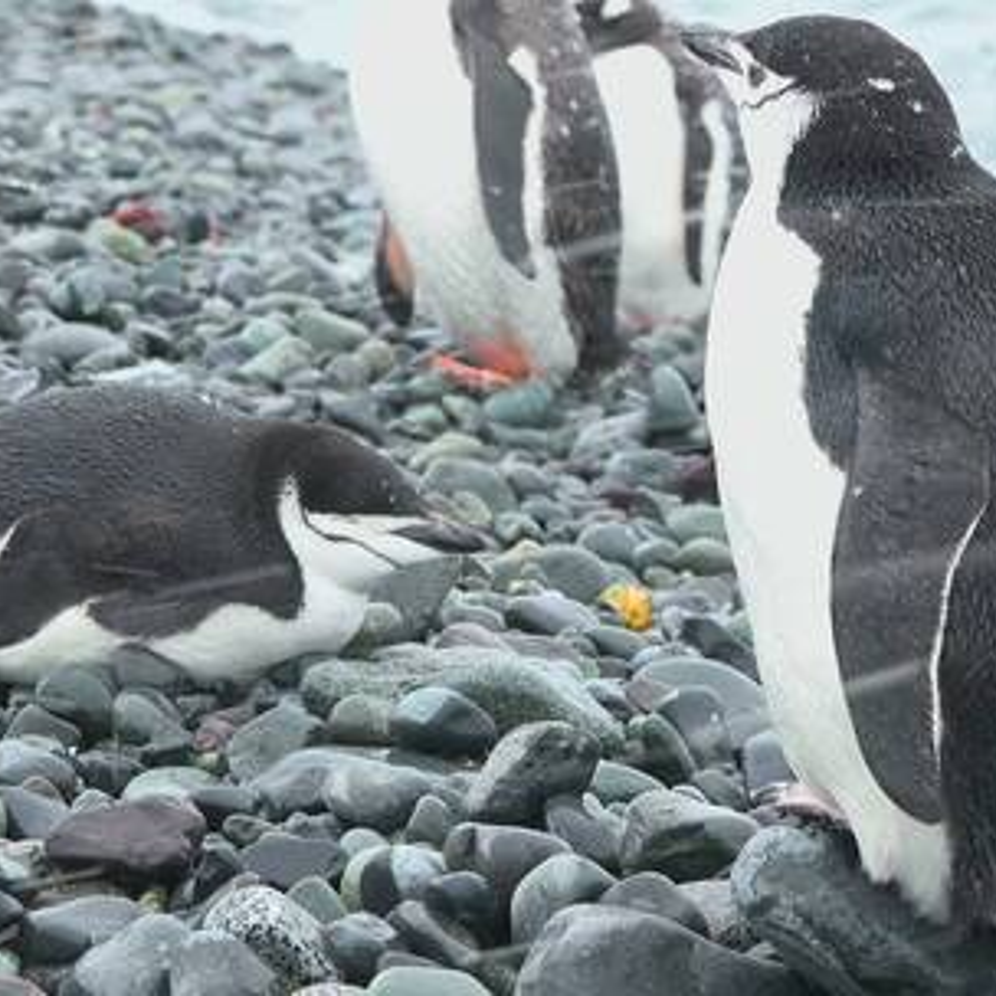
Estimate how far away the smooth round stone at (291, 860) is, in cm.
378.3
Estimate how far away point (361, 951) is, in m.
3.494
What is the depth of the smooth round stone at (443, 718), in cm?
425.4
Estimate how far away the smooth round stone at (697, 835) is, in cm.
391.8
